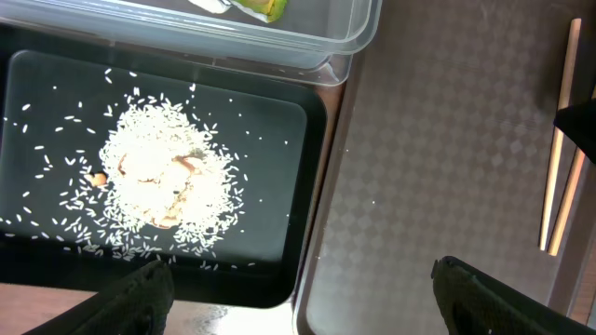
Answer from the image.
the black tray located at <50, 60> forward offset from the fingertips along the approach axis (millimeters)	188
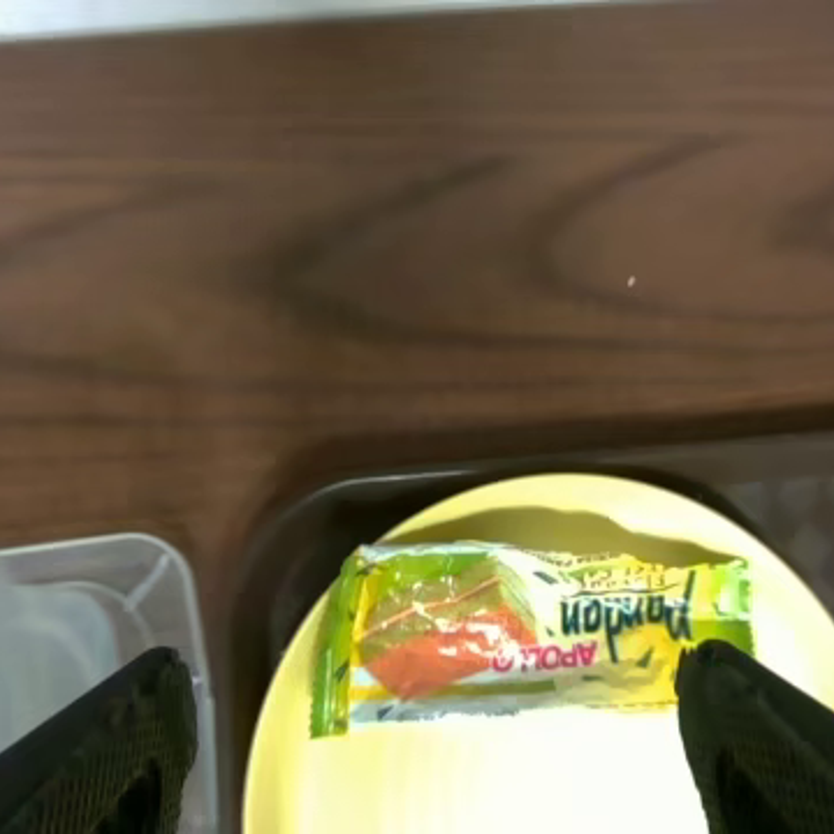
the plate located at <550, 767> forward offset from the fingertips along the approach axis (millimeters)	88
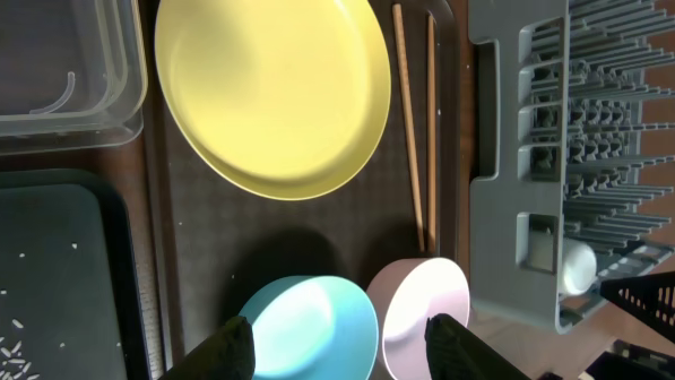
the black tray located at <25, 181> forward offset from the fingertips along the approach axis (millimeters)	109
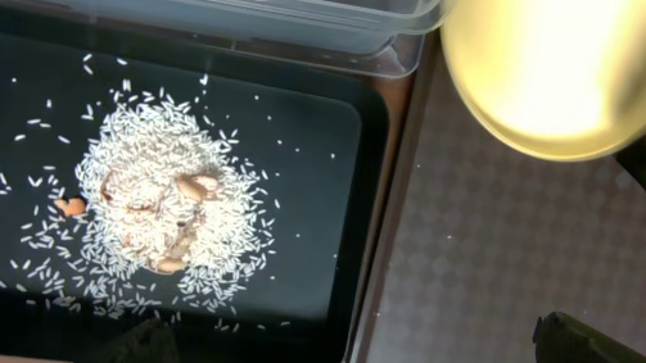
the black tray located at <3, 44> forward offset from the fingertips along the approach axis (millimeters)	187
